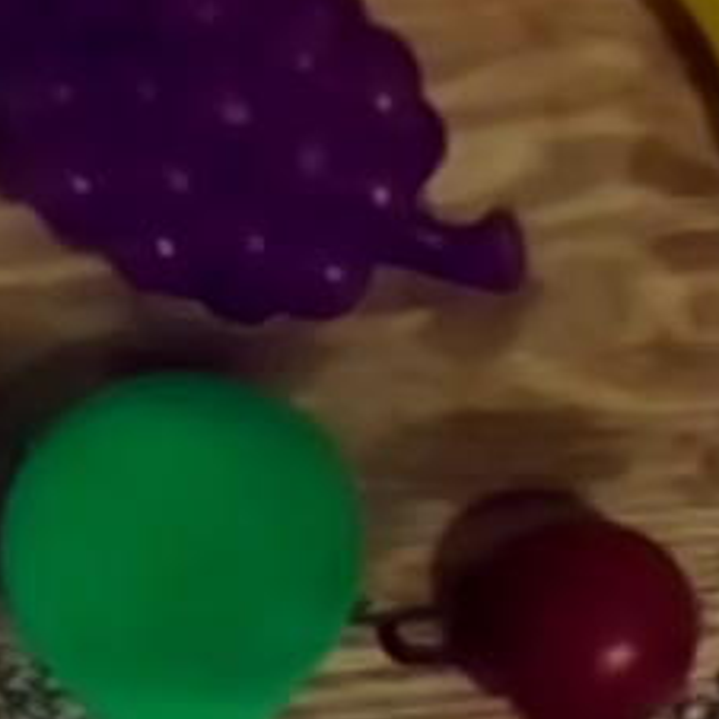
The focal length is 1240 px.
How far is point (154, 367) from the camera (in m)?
0.266
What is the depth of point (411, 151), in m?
0.221
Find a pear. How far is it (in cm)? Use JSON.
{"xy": [173, 561], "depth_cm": 22.8}
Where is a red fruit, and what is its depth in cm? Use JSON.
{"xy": [586, 621], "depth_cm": 26.1}
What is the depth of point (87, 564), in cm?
22.7
